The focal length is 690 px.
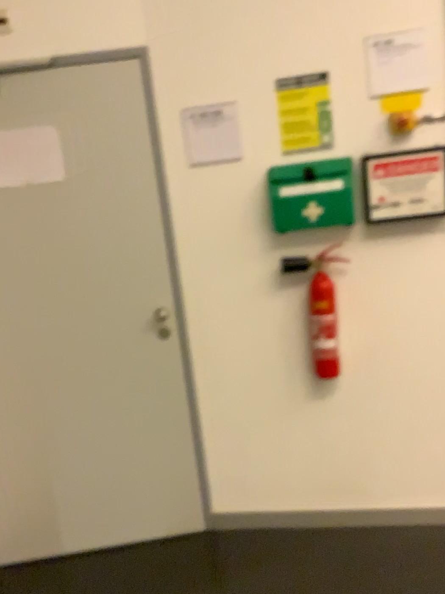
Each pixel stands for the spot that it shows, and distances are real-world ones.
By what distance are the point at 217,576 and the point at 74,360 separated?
1.04 m

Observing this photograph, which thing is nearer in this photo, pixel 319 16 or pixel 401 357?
pixel 319 16

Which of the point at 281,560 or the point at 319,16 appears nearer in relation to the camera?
the point at 319,16

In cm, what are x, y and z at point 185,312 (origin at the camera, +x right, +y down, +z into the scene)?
(-15, 6, 285)

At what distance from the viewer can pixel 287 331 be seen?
2.82 m

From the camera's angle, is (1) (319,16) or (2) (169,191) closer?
(1) (319,16)

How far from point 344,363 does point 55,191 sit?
1.34 metres

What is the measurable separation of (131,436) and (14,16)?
67.4 inches

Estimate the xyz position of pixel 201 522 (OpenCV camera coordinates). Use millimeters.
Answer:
(-92, 999, 3039)

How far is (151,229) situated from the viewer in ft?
9.14

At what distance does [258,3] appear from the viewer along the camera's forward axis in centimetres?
257

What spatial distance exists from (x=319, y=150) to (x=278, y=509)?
5.04 ft

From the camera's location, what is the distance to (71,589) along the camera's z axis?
2738 millimetres

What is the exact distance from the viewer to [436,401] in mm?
2790

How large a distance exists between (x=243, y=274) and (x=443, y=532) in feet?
4.41

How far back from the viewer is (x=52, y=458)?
2906 millimetres

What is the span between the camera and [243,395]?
2898mm

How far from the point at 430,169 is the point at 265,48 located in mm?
761

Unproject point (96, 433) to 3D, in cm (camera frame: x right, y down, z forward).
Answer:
(-53, 58, 291)

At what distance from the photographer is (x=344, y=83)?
2595mm

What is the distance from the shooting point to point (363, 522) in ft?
9.66
